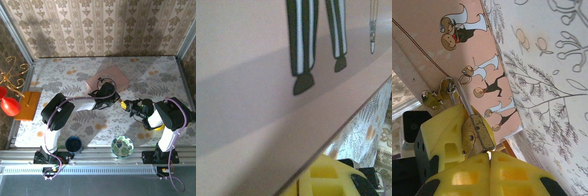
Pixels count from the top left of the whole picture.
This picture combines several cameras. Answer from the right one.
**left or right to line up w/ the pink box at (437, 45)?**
For the pink box at (437, 45), it's left.

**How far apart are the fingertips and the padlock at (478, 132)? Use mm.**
It measures 18 millimetres.

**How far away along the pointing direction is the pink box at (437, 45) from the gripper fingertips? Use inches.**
About 2.3 inches, forward only.

